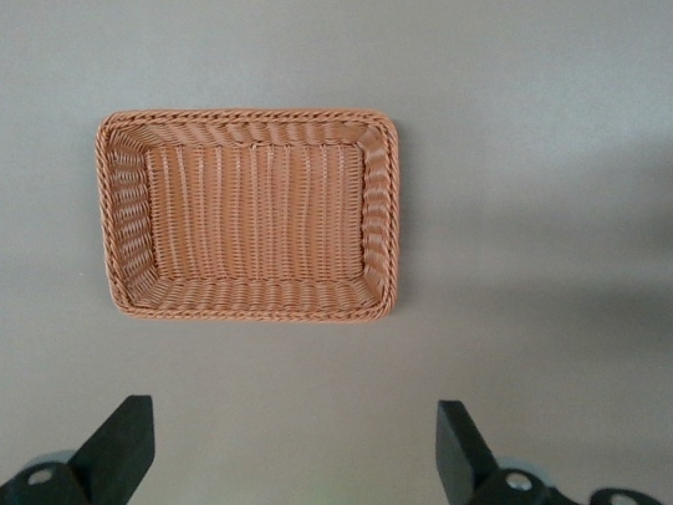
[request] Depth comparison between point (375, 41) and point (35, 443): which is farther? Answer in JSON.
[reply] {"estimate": "point (35, 443)"}
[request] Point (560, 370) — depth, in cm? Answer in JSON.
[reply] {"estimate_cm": 64.8}
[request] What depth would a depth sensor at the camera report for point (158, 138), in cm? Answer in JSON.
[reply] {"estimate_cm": 57.4}
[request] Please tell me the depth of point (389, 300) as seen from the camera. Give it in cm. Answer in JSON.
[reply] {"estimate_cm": 57.1}
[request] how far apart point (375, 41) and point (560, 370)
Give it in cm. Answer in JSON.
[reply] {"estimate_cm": 48.6}
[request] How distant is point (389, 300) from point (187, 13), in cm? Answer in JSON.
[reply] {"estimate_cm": 42.0}
